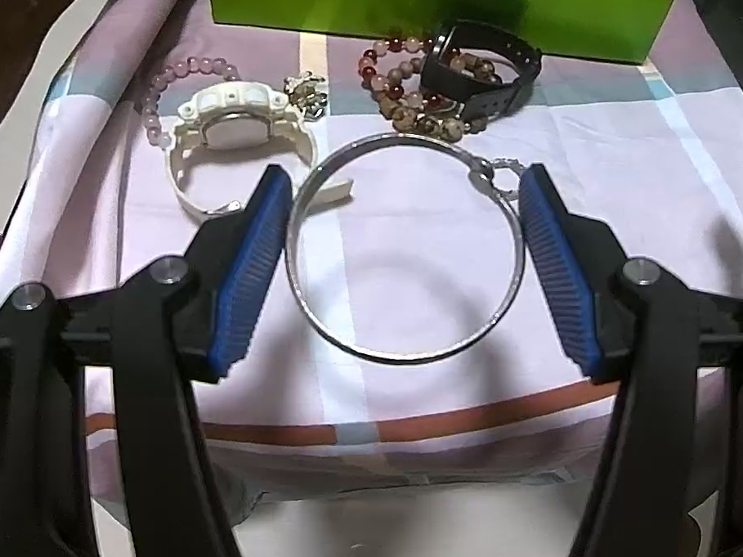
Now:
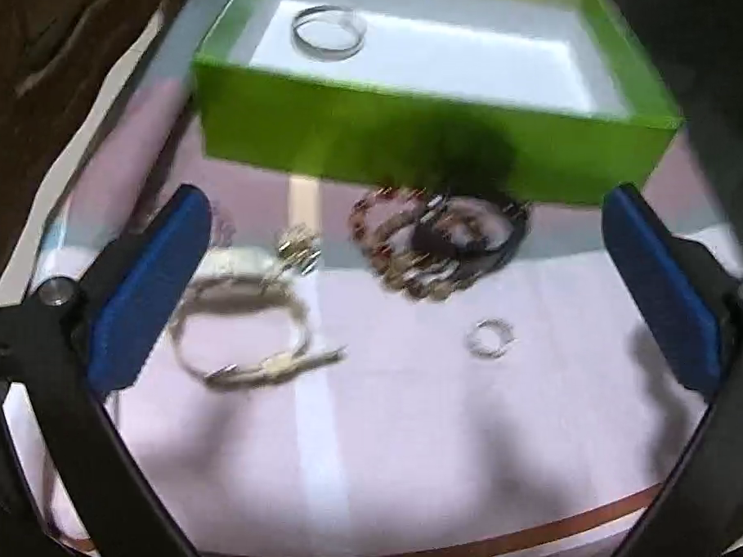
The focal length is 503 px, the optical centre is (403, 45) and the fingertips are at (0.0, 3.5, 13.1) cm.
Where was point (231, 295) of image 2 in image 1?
[238, 140]
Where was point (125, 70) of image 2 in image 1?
out of view
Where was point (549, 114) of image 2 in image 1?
out of view
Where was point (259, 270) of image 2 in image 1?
[265, 101]
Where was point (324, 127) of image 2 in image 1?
out of view
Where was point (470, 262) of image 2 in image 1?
[482, 98]
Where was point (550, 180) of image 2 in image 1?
[558, 32]
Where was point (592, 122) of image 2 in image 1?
out of view
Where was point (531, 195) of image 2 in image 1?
[540, 45]
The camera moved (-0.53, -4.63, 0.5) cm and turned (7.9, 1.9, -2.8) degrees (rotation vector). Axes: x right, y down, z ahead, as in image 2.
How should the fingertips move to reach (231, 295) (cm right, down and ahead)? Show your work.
Match in image 1: (238, 140)
Lens distortion: too large to triangulate
Estimated depth ~ 19.5 cm
Right of the camera ~ -7.6 cm
Down from the camera ~ 11.1 cm
From the fingertips = (right, down, depth) - fingertips = (-7.6, 11.1, 19.5) - (0.0, 3.5, 13.1) = (-7.6, 7.6, 6.4) cm
Is that point where the fingertips would close? no
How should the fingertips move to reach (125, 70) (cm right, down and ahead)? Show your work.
Match in image 1: out of view, so can't triangulate
Estimated depth ~ 26.6 cm
Right of the camera ~ -16.5 cm
Down from the camera ~ 1.5 cm
From the fingertips = (right, down, depth) - fingertips = (-16.5, 1.5, 26.6) - (0.0, 3.5, 13.1) = (-16.5, -2.0, 13.5) cm
Is that point where the fingertips would close? no
